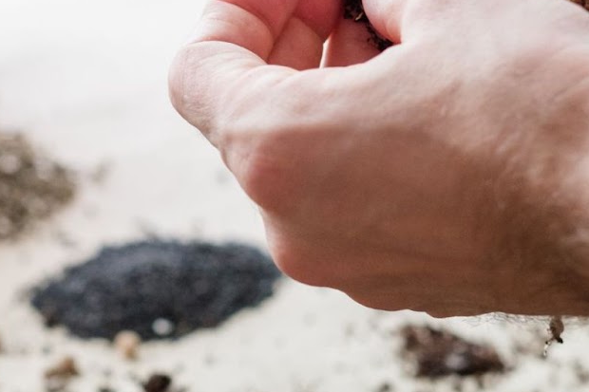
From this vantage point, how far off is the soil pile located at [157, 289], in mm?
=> 724 mm
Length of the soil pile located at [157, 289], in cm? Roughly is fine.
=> 8 cm
